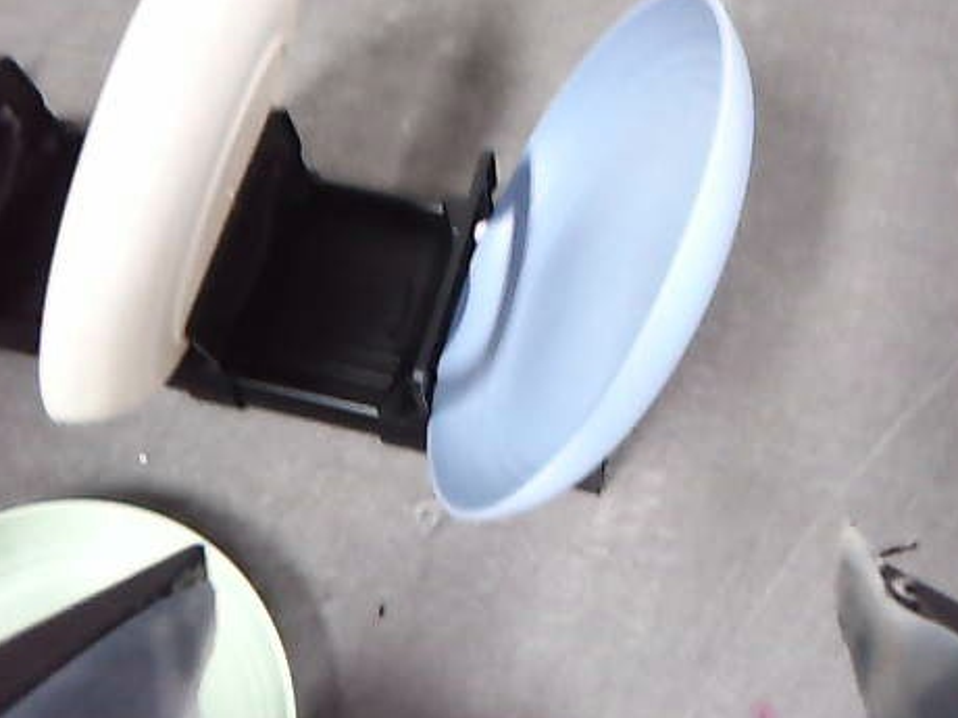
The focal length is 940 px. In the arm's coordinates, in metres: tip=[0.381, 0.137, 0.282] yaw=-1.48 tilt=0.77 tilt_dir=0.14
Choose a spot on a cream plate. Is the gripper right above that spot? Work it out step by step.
Cream plate: pixel (163, 155)
Spot straight below the gripper: (551, 707)
Offset right in the image ≈ -0.107 m
Offset up in the image ≈ 0.134 m
Image right, in the arm's axes = (cos(yaw), sin(yaw)) = (cos(-1.48), sin(-1.48)) = (0.091, -0.996)
Image up, in the arm's axes = (-sin(yaw), cos(yaw)) = (0.996, 0.091)
Move = offset right × image right + offset up × image up = -0.107 × (0.091, -0.996) + 0.134 × (0.996, 0.091) = (0.124, 0.119) m
New position = tip + move = (0.381, 0.137) + (0.124, 0.119) = (0.505, 0.256) m
Length of the move = √(0.124² + 0.119²) = 0.172 m
Lined up (within 0.02 m)? 0.172 ≥ 0.02, so no
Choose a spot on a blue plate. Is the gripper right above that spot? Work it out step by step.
Blue plate: pixel (609, 250)
Spot straight below the gripper: (551, 707)
Offset right in the image ≈ 0.022 m
Offset up in the image ≈ 0.157 m
Image right, in the arm's axes = (cos(yaw), sin(yaw)) = (cos(-1.48), sin(-1.48)) = (0.091, -0.996)
Image up, in the arm's axes = (-sin(yaw), cos(yaw)) = (0.996, 0.091)
Move = offset right × image right + offset up × image up = 0.022 × (0.091, -0.996) + 0.157 × (0.996, 0.091) = (0.158, -0.008) m
New position = tip + move = (0.381, 0.137) + (0.158, -0.008) = (0.539, 0.129) m
Length of the move = √(0.158² + (-0.008)²) = 0.158 m
Lined up (within 0.02 m)? 0.158 ≥ 0.02, so no
